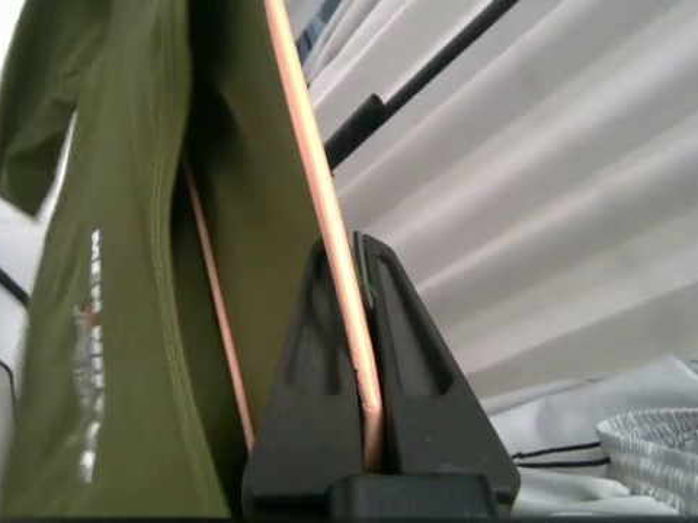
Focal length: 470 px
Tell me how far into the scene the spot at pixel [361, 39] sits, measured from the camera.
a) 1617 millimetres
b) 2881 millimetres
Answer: a
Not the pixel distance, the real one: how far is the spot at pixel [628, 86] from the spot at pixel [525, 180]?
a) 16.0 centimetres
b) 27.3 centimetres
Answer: b
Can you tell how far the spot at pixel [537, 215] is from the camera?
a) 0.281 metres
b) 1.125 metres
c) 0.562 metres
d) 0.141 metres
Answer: b
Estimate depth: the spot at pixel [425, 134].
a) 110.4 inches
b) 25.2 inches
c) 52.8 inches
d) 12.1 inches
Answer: c
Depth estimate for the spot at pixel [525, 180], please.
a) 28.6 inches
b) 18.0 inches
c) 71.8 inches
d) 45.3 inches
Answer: d
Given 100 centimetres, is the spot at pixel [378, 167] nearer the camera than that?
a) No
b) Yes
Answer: a
